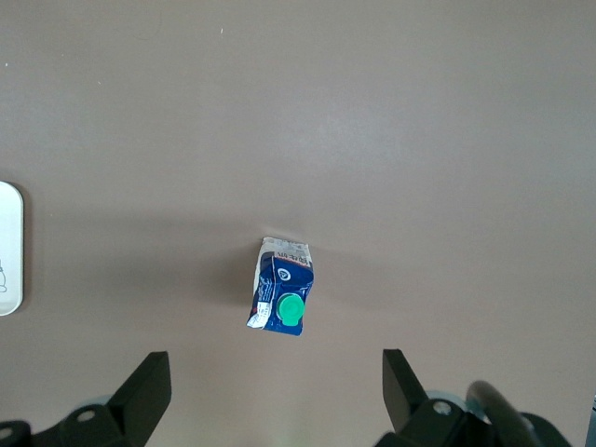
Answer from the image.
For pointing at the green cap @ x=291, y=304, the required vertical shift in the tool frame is down.
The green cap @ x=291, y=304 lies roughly 9.9 in from the fingertips.
